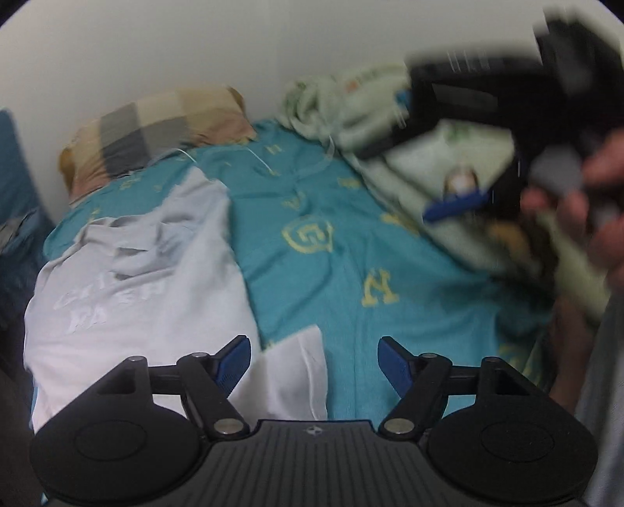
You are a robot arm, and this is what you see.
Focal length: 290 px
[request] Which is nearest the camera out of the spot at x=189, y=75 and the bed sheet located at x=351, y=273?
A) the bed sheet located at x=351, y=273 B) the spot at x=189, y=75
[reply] A
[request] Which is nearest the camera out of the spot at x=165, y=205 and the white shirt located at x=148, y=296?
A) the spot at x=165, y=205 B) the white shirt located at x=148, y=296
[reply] B
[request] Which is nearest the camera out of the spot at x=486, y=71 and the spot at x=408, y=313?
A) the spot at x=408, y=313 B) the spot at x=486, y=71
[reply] B
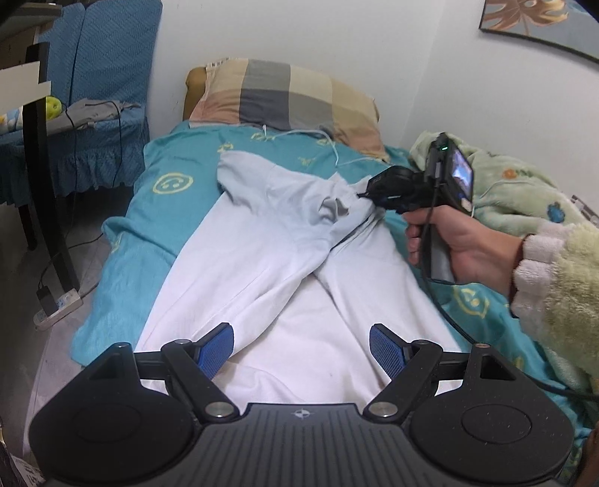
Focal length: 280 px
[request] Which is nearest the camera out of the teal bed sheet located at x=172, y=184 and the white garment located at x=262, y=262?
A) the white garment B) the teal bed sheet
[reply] A
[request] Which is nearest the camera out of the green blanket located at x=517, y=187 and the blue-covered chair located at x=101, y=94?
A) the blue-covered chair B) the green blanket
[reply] B
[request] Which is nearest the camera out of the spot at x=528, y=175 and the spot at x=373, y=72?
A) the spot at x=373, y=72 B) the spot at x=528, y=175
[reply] B
